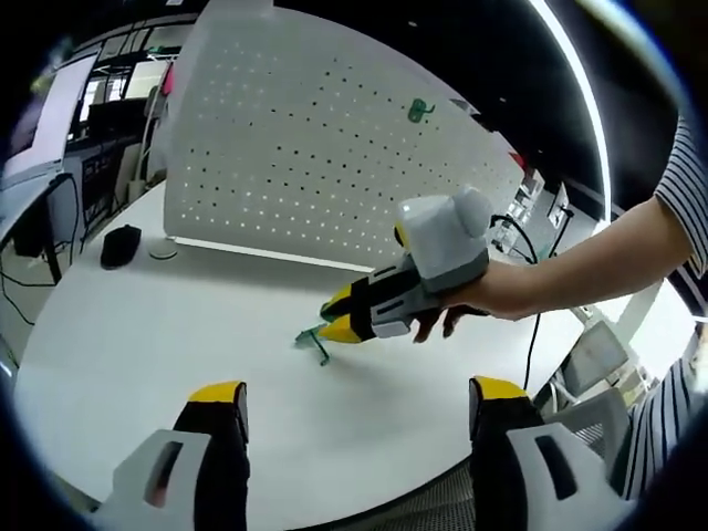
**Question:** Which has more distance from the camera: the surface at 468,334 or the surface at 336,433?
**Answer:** The surface at 468,334

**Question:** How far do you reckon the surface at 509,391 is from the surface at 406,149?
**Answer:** Around 0.371 m

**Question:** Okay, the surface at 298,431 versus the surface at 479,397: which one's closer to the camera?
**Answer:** The surface at 479,397

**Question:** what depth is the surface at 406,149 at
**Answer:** Around 0.345 m

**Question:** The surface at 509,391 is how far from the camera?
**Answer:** Around 0.078 m

